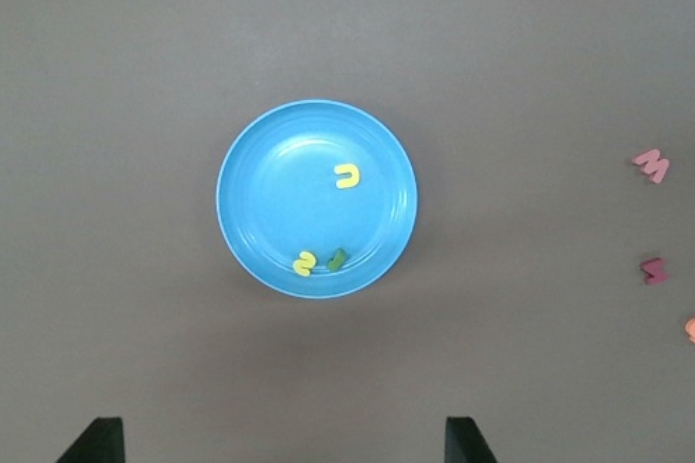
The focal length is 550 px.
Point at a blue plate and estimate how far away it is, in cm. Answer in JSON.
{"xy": [283, 208], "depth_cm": 55.8}
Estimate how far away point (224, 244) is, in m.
0.570
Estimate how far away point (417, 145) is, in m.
0.553
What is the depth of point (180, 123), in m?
0.551
